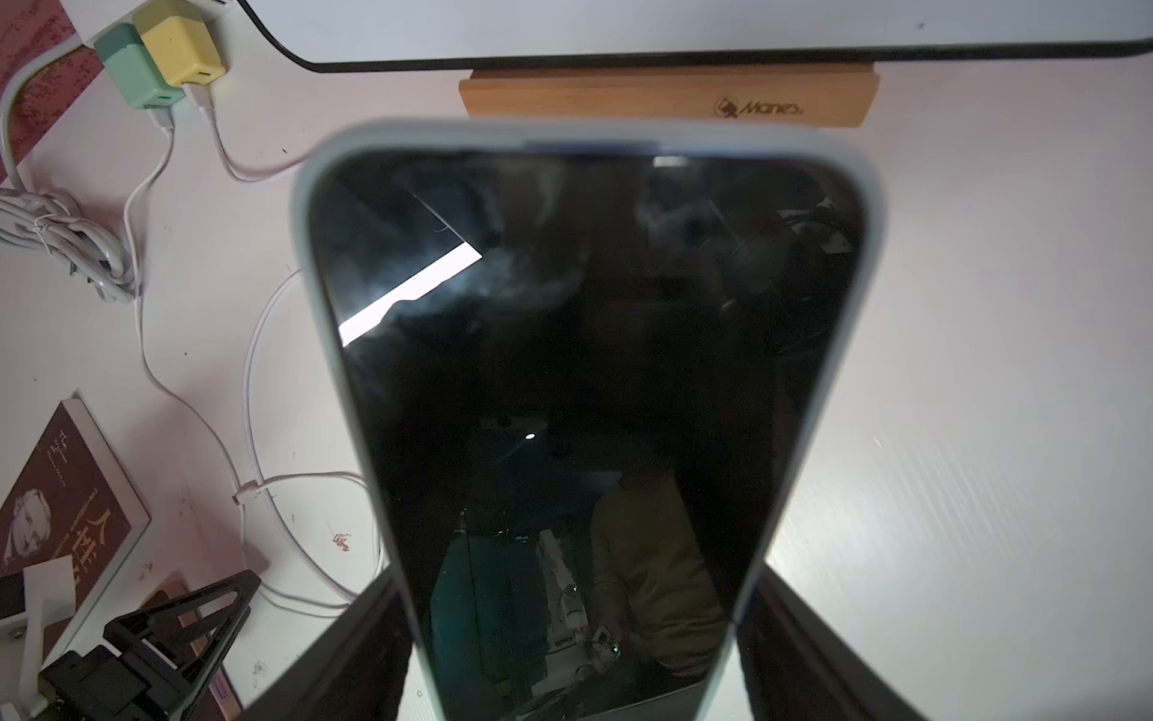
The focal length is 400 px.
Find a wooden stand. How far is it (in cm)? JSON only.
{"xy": [667, 94], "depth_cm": 18.3}
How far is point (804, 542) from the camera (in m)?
0.223
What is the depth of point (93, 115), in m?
0.390
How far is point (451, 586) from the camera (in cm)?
8.7
